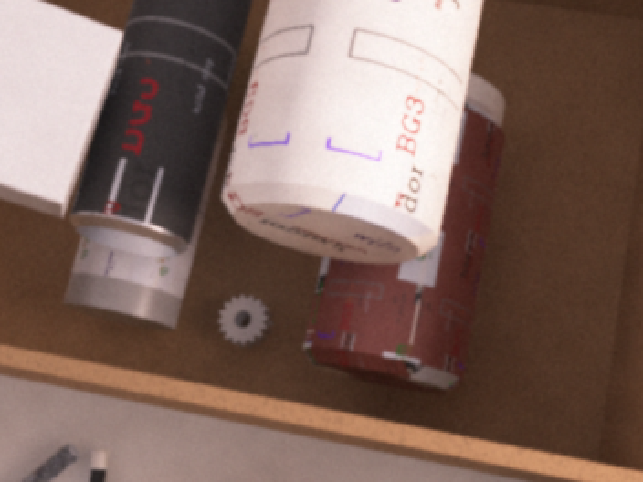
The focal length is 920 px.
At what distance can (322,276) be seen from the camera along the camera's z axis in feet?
1.398

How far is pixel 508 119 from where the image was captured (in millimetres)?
491

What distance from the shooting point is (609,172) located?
476 mm

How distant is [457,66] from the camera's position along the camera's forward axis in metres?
0.359

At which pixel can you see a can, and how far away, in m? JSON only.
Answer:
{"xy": [163, 106], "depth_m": 0.403}

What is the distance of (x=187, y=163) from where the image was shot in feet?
1.333

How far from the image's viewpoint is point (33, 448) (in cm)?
48.2

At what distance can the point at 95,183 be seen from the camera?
39.8 cm

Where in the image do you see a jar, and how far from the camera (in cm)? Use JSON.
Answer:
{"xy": [360, 70], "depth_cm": 33.7}

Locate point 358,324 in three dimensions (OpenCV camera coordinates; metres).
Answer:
(0.016, 0.036, 0.398)

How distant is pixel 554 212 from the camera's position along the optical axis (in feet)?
1.558

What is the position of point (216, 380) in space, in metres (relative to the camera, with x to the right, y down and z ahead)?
(-0.053, 0.071, 0.476)
